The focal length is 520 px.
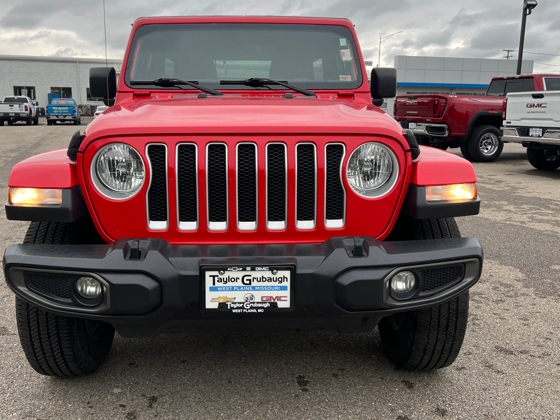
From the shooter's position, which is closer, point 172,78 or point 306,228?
point 306,228

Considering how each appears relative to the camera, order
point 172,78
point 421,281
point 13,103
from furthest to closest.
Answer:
1. point 13,103
2. point 172,78
3. point 421,281

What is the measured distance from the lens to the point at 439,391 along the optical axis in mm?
2534

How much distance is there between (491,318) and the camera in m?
3.41

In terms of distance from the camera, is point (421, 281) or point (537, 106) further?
point (537, 106)

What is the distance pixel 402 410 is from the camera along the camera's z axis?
237 centimetres

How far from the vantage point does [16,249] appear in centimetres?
200

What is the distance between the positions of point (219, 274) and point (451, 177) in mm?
1080

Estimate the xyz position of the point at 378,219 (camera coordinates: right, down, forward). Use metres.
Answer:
(0.42, 0.04, 2.23)

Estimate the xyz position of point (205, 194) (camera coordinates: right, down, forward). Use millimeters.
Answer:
(-303, -63, 2098)

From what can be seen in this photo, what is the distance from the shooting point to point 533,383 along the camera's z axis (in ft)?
8.57

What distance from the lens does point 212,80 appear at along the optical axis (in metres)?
3.19

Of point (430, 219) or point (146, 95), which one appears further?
point (146, 95)

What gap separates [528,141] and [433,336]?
8.47 m

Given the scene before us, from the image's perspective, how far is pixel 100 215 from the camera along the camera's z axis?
2.14 meters

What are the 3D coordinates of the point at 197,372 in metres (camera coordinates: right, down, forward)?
(-0.42, 0.83, 2.65)

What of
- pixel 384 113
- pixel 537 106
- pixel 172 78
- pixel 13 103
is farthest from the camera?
pixel 13 103

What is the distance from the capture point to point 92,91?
131 inches

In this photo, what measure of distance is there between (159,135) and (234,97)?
86 cm

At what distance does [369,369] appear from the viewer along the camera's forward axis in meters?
2.72

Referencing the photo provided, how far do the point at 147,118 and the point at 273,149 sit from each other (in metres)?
0.56

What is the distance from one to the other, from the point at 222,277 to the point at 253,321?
0.87ft

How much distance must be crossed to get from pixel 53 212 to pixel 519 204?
262 inches
